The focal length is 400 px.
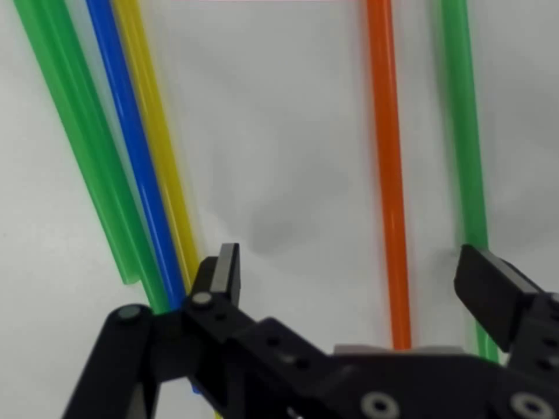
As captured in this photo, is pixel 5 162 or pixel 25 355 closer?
pixel 5 162

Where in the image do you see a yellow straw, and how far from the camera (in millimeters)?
(159,133), 148 millimeters

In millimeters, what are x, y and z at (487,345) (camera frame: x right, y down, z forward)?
(89, 58, 173)

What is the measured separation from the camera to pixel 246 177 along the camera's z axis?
0.507ft

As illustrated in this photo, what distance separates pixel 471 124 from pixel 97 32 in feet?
0.44

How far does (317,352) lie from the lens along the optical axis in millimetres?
86

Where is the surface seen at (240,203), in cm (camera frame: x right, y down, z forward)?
(-1.6, -0.2, 15.8)

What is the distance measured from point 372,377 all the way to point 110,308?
5.46 inches

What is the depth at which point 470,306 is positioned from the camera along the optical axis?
150 mm

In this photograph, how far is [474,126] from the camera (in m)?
0.14

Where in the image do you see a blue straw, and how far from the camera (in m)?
(133, 139), 0.146 m

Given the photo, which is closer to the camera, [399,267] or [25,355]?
[399,267]

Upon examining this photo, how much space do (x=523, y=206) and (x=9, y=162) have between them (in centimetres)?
20.2

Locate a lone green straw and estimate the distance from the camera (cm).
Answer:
(464, 128), 14.4 cm

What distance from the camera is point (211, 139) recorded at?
5.89 inches

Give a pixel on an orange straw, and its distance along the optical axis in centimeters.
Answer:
(391, 186), 15.2 centimeters

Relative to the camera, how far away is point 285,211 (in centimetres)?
15.9

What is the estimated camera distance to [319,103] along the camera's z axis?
144mm

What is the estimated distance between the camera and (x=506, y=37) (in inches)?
5.30

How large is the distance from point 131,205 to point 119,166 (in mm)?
16

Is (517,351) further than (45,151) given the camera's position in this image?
No
